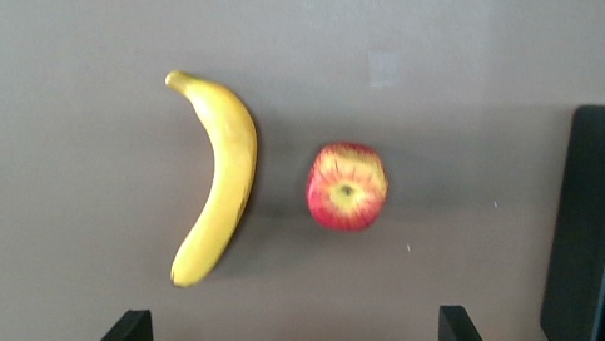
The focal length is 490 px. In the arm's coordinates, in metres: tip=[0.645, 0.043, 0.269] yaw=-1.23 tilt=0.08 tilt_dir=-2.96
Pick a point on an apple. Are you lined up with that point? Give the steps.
Apple: pixel (346, 186)
Spot straight below the gripper: (320, 166)
Gap right in the image ≈ 0.020 m
Gap up in the image ≈ -0.016 m
Image right, in the arm's axes = (cos(yaw), sin(yaw)) = (cos(-1.23), sin(-1.23)) = (0.334, -0.942)
Image up, in the arm's axes = (-sin(yaw), cos(yaw)) = (0.942, 0.334)
Move = gap right · image right + gap up · image up = 0.020 · (0.334, -0.942) + (-0.016) · (0.942, 0.334) = (-0.008, -0.024) m
Target = tip + move = (0.645, 0.043) + (-0.008, -0.024) = (0.637, 0.019) m
Length of the move = √((-0.008)² + (-0.024)²) = 0.025 m
Lined up (within 0.02 m)? 0.025 ≥ 0.02, so no
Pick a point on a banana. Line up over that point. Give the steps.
Banana: pixel (227, 120)
Spot straight below the gripper: (320, 166)
Gap right in the image ≈ -0.078 m
Gap up in the image ≈ 0.035 m
Image right, in the arm's axes = (cos(yaw), sin(yaw)) = (cos(-1.23), sin(-1.23)) = (0.334, -0.942)
Image up, in the arm's axes = (-sin(yaw), cos(yaw)) = (0.942, 0.334)
Move = gap right · image right + gap up · image up = -0.078 · (0.334, -0.942) + 0.035 · (0.942, 0.334) = (0.007, 0.085) m
Target = tip + move = (0.645, 0.043) + (0.007, 0.085) = (0.652, 0.128) m
Length of the move = √(0.007² + 0.085²) = 0.085 m
Already lined up (within 0.02 m)? 0.085 ≥ 0.02, so no
